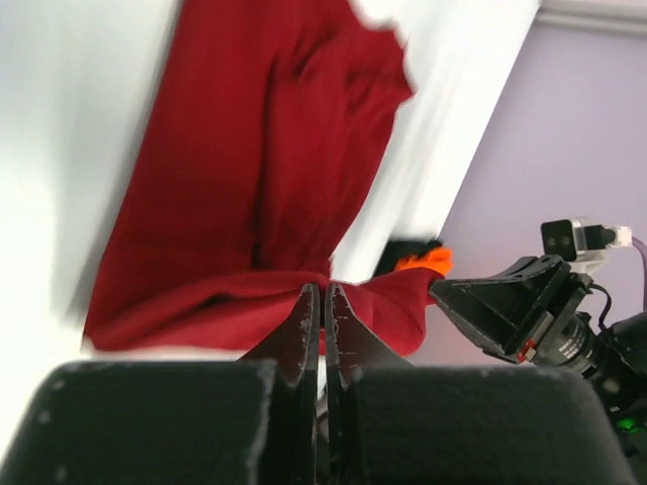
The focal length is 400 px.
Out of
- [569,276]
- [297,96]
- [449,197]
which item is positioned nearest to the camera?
[297,96]

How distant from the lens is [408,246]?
59.7 centimetres

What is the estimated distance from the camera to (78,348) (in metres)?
0.22

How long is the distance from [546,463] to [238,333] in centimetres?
23.3

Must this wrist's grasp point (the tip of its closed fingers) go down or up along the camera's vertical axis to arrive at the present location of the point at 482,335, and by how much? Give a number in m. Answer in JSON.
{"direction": "down", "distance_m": 0.064}

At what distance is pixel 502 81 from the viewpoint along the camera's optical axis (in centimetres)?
67.7

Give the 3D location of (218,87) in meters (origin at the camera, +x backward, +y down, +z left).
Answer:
(-0.218, -0.084, 0.058)

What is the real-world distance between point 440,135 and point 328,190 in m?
0.28

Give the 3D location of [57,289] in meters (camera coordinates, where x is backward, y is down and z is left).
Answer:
(-0.199, 0.026, 0.135)

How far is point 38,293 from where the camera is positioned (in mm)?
193

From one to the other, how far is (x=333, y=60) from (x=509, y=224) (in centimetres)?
57.2

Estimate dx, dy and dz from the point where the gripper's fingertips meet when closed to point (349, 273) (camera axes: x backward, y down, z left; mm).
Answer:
(-339, 24, -33)

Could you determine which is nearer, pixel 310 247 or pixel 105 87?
pixel 105 87

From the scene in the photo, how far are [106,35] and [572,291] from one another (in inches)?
14.24

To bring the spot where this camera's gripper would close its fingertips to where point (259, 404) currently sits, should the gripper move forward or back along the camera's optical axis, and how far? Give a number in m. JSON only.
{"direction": "back", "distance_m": 0.117}

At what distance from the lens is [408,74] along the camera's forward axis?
400mm

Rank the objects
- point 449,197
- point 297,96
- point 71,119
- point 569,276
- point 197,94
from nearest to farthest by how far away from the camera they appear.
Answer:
point 71,119
point 197,94
point 297,96
point 569,276
point 449,197

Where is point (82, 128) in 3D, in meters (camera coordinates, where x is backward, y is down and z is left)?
(-0.178, -0.050, 0.109)

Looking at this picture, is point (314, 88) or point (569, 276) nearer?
point (314, 88)

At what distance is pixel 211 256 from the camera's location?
263mm

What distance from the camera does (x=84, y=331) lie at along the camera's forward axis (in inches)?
8.44

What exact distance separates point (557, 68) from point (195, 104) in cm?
71.1

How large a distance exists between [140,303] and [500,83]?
2.210ft

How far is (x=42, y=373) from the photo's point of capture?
212mm

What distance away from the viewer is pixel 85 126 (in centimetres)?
17.8

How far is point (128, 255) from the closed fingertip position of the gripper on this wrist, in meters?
0.13

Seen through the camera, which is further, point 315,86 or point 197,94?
point 315,86
